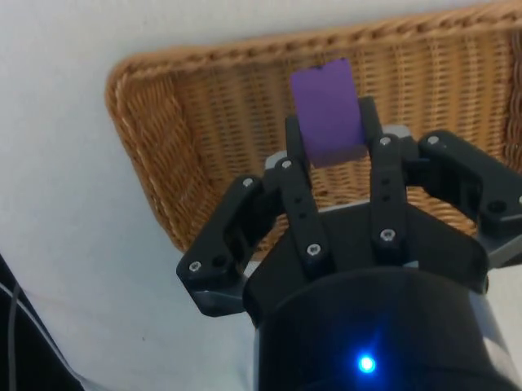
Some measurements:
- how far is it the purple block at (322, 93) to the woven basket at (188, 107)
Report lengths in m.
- 0.199 m
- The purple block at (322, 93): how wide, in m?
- 0.025 m
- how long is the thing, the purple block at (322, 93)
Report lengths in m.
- 0.040 m
